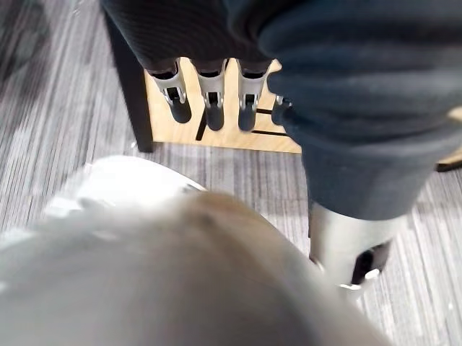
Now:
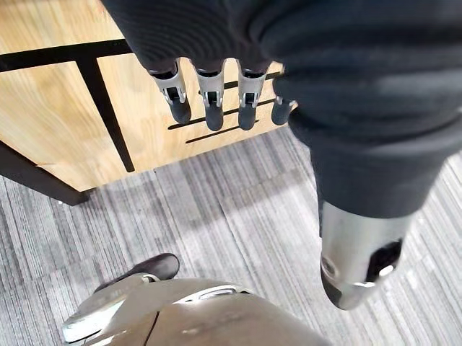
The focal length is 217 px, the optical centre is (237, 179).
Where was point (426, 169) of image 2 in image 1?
on the gripper
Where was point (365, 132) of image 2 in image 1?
on the gripper
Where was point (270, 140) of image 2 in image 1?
hidden
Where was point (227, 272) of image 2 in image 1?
hidden
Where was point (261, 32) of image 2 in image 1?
on the gripper
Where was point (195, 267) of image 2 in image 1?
hidden
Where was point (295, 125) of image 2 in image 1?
on the gripper
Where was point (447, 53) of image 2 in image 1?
on the gripper
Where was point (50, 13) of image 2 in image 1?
out of view
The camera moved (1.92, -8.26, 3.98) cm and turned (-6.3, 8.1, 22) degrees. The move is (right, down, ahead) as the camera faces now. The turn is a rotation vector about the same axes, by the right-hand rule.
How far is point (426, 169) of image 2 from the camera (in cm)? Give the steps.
Match in image 1: it moves with the camera, so can't triangulate
Depth by eye ≈ 6.1 cm
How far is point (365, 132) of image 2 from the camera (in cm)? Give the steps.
Match in image 1: it moves with the camera, so can't triangulate
Depth by eye ≈ 5.7 cm
